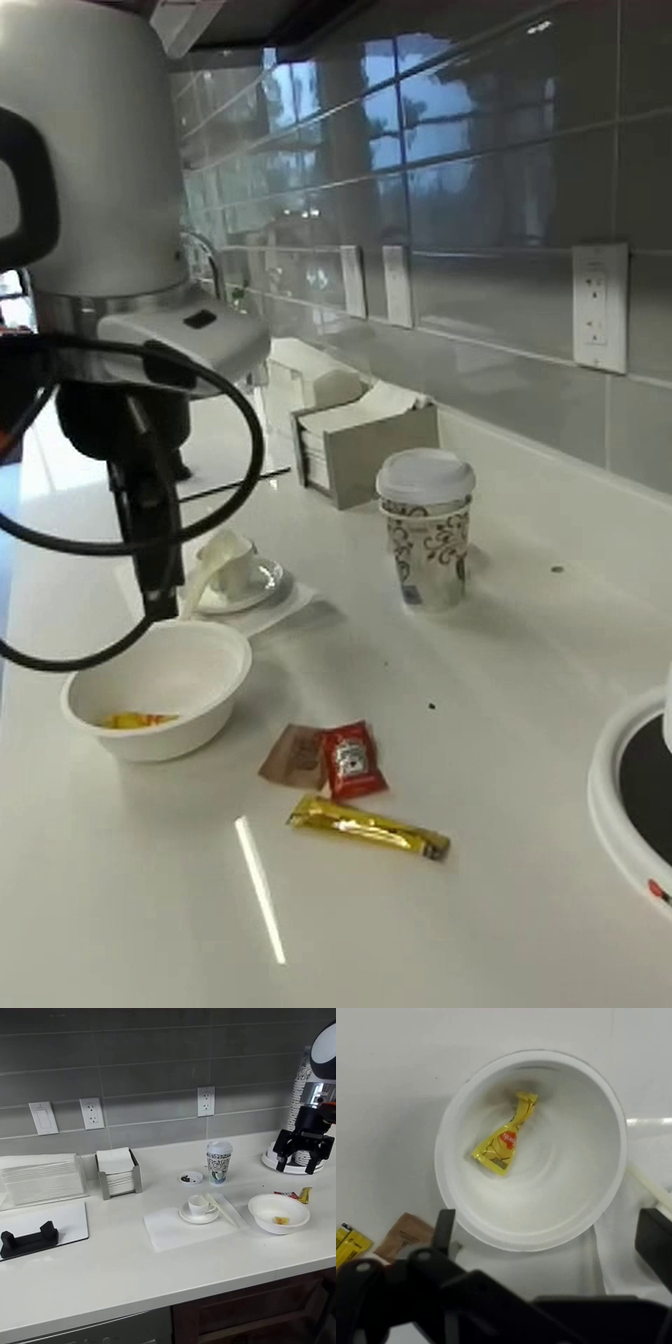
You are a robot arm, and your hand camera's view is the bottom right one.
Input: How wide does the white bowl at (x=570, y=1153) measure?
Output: 153 millimetres
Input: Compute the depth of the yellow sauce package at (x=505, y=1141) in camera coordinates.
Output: 297 millimetres
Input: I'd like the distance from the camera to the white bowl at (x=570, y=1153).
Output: 313 millimetres
